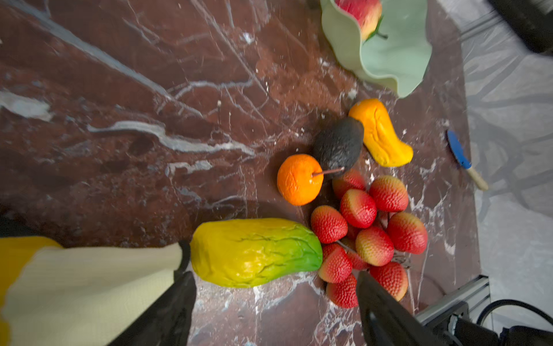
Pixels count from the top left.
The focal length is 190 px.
Query: Is the distance from the camera to the blue-handled knife at (x=458, y=150) greater than the distance to the dark avocado at (x=337, y=146)? Yes or no?
Result: Yes.
Query: Is the distance from the camera to point (x=428, y=292) greater than the distance to the cream square at (x=89, y=285)? Yes or no?
Result: Yes.
Query: Is the distance from the camera to the yellow-green oblong fruit at (x=254, y=251) greater than the distance to point (x=370, y=48)? Yes or no?
Result: No.
Query: Is the distance from the camera to point (x=346, y=183) greater than the distance to point (x=79, y=237)? Yes or no?
Result: Yes.
Query: Is the distance from the camera to point (x=375, y=19) greater than the distance to point (x=177, y=307)? Yes or no?
Result: Yes.
